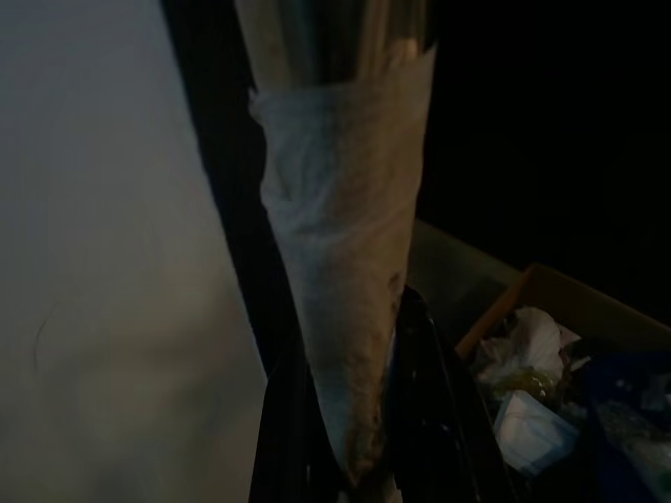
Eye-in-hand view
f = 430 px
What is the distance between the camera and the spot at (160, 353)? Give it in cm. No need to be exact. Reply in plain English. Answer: The image puts the spot at (160, 353) at a depth of 28 centimetres.
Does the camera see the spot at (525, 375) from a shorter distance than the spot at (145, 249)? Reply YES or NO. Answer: NO
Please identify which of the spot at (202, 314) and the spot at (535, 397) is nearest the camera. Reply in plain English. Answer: Comparing the spot at (202, 314) with the spot at (535, 397), the nearer to the camera is the spot at (202, 314).
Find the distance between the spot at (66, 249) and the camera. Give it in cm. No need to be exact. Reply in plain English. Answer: The camera is separated from the spot at (66, 249) by 21 centimetres.
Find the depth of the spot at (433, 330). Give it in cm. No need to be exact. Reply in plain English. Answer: Measured from the camera, the spot at (433, 330) is 7 centimetres away.
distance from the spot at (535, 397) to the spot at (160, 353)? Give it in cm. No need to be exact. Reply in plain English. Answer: As the crow flies, the spot at (535, 397) to the spot at (160, 353) is 58 centimetres.
